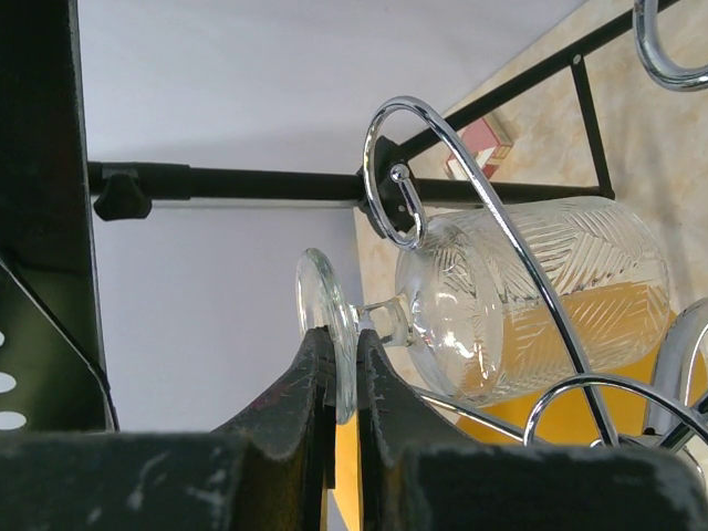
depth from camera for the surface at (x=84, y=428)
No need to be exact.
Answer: 354 millimetres
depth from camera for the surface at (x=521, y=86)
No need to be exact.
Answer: 338 millimetres
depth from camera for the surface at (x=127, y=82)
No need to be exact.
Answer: 568 millimetres
